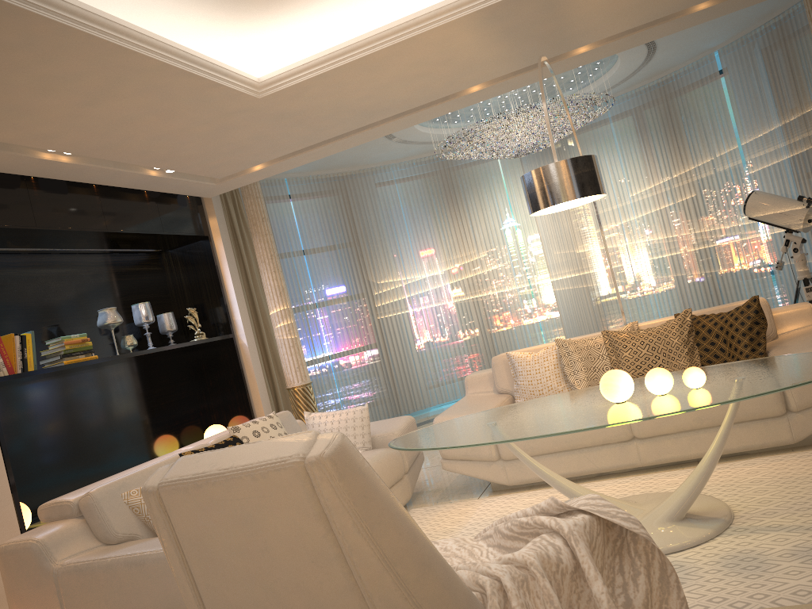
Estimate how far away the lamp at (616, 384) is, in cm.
303.4
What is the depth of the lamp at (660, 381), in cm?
297.2
